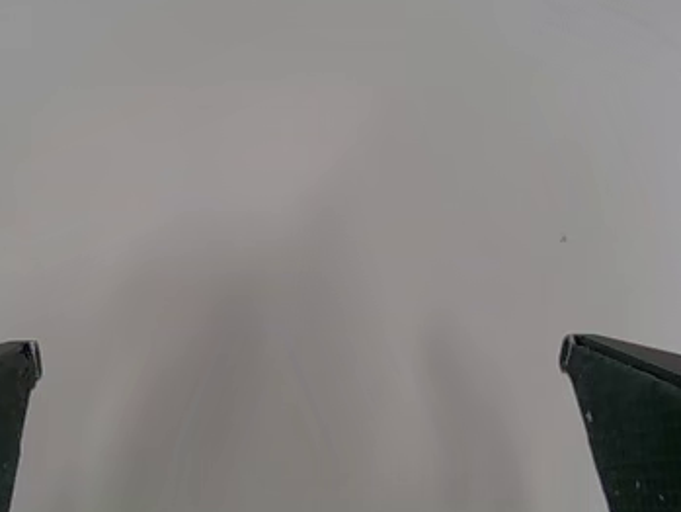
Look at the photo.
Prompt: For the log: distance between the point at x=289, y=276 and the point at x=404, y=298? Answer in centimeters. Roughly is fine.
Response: 3 centimetres.

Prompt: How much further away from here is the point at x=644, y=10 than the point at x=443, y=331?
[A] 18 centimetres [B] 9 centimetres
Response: [A] 18 centimetres

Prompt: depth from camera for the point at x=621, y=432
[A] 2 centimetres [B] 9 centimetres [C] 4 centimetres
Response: [B] 9 centimetres

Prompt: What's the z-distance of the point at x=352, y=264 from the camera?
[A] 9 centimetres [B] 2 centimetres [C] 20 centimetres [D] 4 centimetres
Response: [C] 20 centimetres

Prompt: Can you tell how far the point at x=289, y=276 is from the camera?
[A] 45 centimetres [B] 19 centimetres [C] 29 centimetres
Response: [B] 19 centimetres

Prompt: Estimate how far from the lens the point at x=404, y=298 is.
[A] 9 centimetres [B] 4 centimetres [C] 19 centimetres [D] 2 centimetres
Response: [C] 19 centimetres

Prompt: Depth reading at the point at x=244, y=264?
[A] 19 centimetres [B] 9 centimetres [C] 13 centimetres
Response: [A] 19 centimetres

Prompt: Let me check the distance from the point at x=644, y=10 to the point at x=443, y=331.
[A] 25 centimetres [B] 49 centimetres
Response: [A] 25 centimetres

